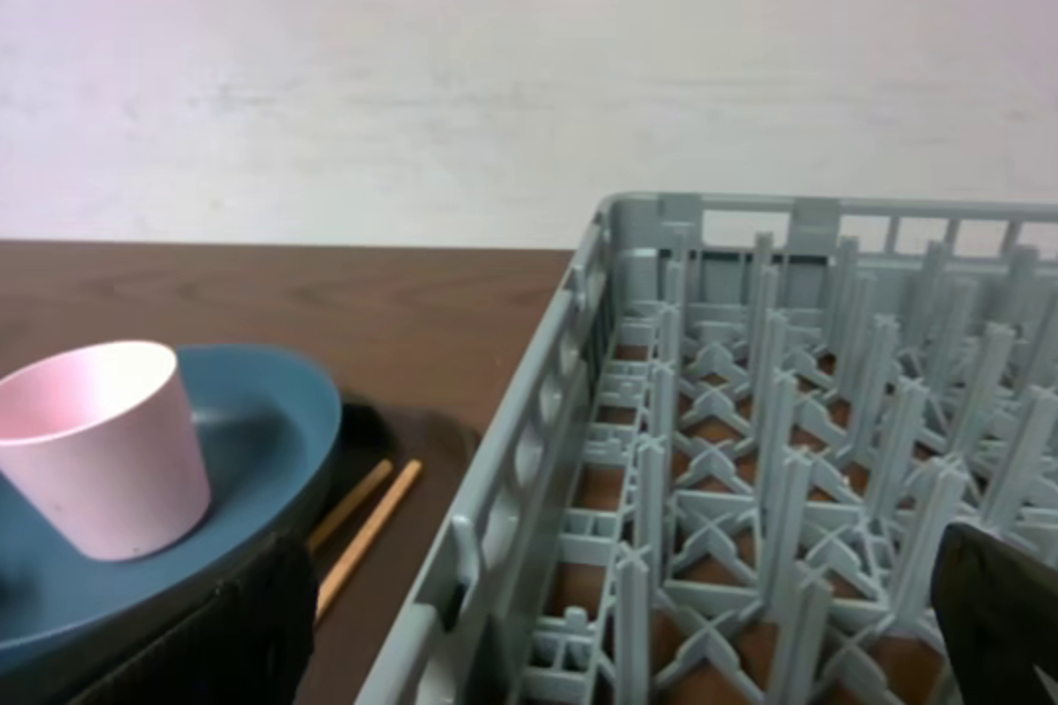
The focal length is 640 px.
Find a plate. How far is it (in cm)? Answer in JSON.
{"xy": [265, 399], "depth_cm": 38.4}
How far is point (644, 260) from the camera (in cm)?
46.3
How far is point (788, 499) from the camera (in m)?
0.236
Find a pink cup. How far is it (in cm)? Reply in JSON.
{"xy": [95, 448], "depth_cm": 25.9}
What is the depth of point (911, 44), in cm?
50.2
